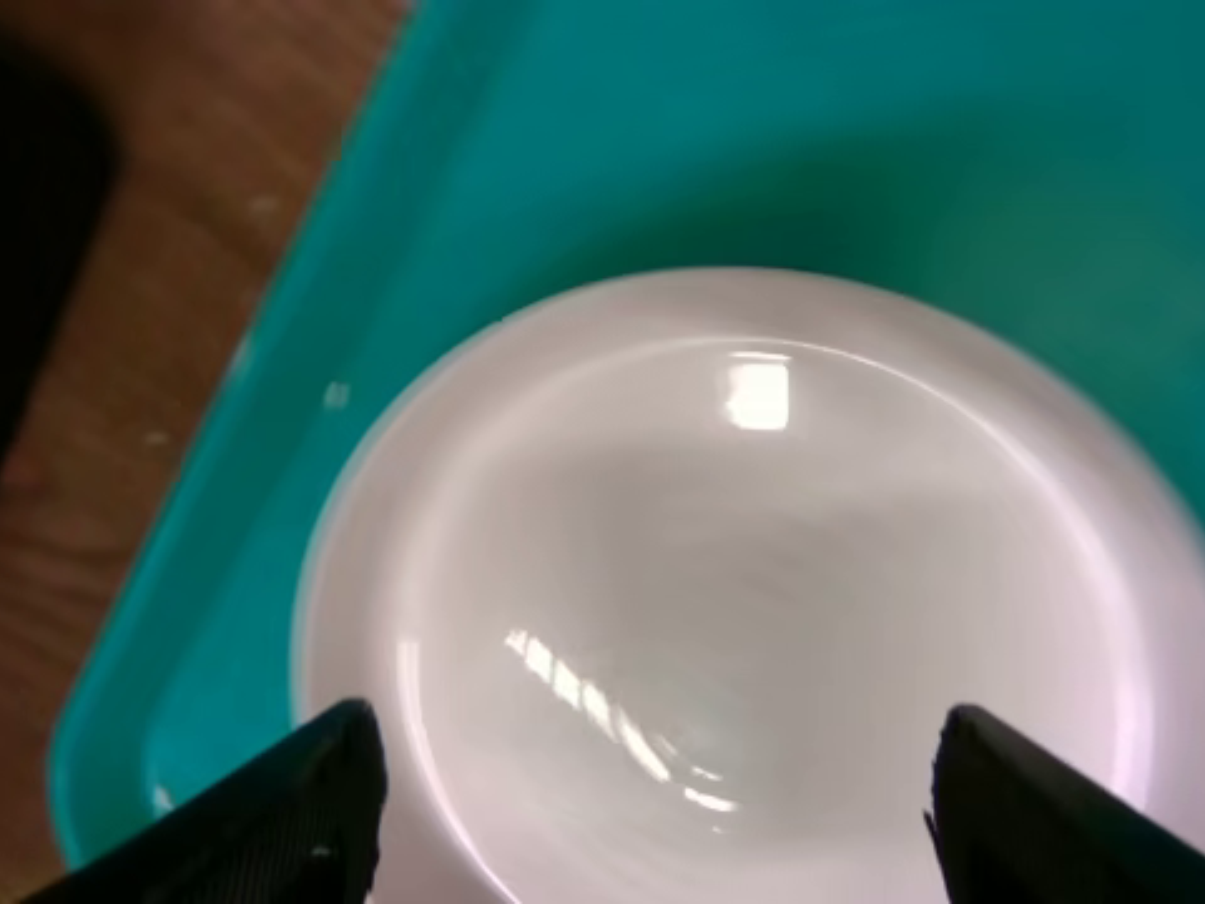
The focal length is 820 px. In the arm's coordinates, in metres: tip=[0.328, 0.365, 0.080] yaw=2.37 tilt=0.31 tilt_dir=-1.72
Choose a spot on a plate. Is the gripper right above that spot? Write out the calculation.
Plate: at (739, 523)
Spot straight below the gripper: (726, 548)
Error right in the picture ~ 0.003 m
Error up in the picture ~ 0.006 m
Picture right, in the arm's axes = (cos(yaw), sin(yaw)) = (cos(2.37), sin(2.37)) = (-0.717, 0.697)
Picture up, in the arm's axes = (-sin(yaw), cos(yaw)) = (-0.697, -0.717)
Move = error right * picture right + error up * picture up = 0.003 * (-0.717, 0.697) + 0.006 * (-0.697, -0.717) = (-0.006, -0.002) m
Target = tip + move = (0.328, 0.365) + (-0.006, -0.002) = (0.322, 0.363) m
Length of the move = sqrt((-0.006)**2 + (-0.002)**2) = 0.006 m
Lined up (within 0.02 m)? 0.006 < 0.02, so yes
